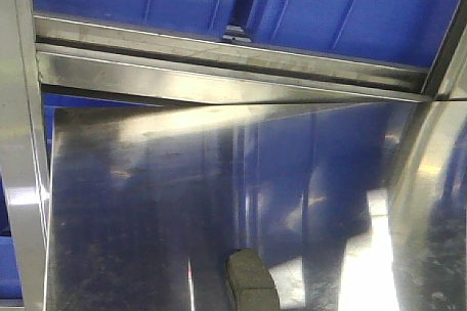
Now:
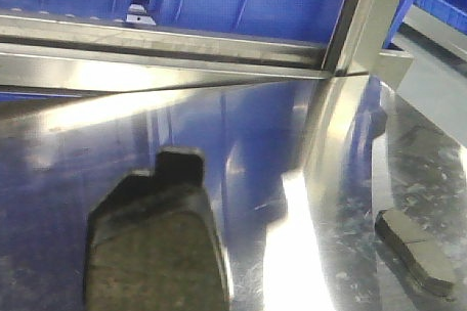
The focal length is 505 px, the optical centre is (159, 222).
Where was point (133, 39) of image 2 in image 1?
[229, 55]
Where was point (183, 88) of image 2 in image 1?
[274, 103]
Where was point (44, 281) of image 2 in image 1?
[131, 270]
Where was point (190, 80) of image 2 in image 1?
[283, 96]
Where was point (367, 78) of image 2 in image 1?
out of view
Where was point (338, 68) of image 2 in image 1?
[440, 92]
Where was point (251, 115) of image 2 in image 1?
[344, 132]
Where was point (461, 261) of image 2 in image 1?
out of view
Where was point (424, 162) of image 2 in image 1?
out of view
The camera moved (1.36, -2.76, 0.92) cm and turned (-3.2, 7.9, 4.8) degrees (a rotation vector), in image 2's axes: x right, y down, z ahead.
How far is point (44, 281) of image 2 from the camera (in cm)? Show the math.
Same point in image 1: (131, 270)
Lens distortion: small
Corrected for the turn = (131, 270) rotated by (3.2, -7.9, -4.8) degrees = (63, 247)
Parallax in y = 247 − 281 = -34 px
Pixels from centre = 247 − 222 = 25 px
Depth = (focal length × move down − pixels from centre × move ahead) / parallax = (505 × (-2.76) − 25 × 0.92) / (-34) = (-1393.8 − 23) / (-34) = -1416.8 / (-34) = 41.7 cm
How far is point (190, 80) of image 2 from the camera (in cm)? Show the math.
Same point in image 1: (283, 96)
Lens distortion: small
Corrected for the turn = (283, 96) rotated by (3.2, -7.9, -4.8) degrees = (201, 62)
Parallax in y = 62 − 80 = -18 px
Pixels from centre = 62 − 222 = -160 px
Depth = (focal length × move down − pixels from centre × move ahead) / parallax = (505 × (-2.76) − (-160) × 0.92) / (-18) = (-1393.8 − (-147.2)) / (-18) = -1246.6 / (-18) = 69.3 cm
